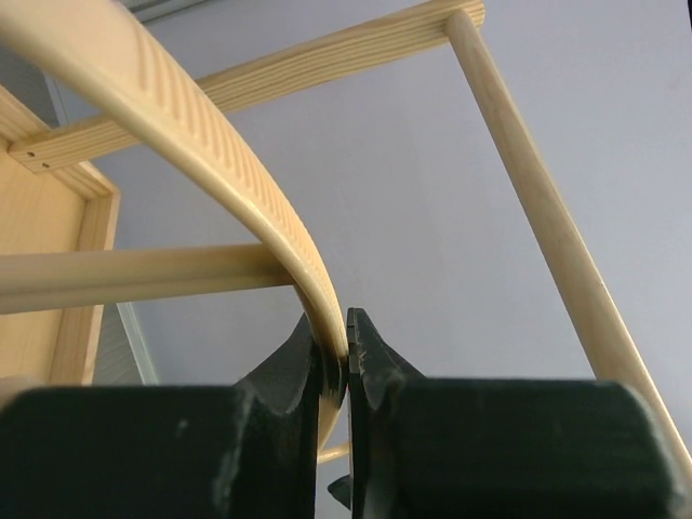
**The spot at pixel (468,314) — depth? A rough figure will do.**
About 709 millimeters

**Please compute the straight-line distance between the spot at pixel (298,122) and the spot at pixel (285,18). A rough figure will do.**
About 161 millimeters

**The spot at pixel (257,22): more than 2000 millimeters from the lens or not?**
No

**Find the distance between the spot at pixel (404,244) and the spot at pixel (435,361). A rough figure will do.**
About 208 millimeters

